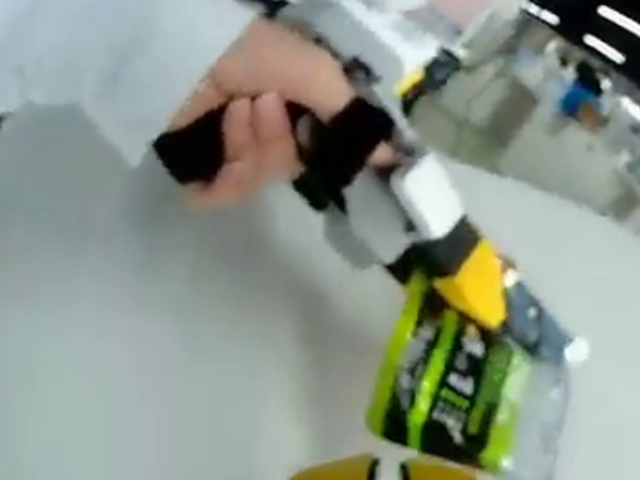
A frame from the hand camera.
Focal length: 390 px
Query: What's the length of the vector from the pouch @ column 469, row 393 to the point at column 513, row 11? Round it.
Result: Roughly 409 centimetres
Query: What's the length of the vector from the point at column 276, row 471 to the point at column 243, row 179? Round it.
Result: Roughly 12 centimetres
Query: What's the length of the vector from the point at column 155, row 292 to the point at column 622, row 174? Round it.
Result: Roughly 258 centimetres
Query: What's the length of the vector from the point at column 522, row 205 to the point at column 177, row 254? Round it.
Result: Roughly 46 centimetres
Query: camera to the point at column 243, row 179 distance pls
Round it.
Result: Roughly 16 centimetres
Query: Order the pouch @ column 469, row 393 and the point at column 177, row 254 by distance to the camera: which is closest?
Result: The pouch @ column 469, row 393
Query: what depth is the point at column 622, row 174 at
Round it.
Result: Roughly 184 centimetres
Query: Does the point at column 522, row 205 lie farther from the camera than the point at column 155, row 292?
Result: Yes
